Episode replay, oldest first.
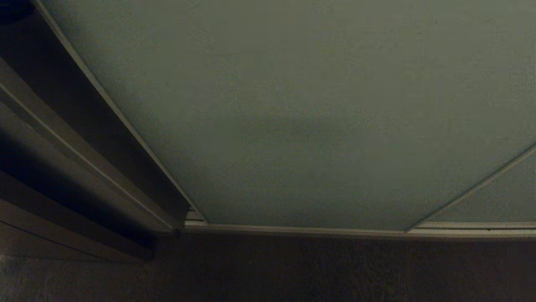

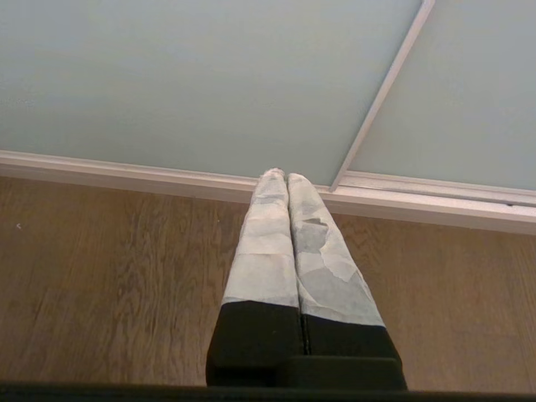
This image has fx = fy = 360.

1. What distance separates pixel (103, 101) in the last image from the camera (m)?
0.537 m
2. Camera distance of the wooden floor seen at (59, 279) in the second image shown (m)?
0.652 m
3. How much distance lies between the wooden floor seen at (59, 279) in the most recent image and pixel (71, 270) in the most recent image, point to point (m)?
0.024 m
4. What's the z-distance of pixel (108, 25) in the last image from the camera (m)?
0.423 m
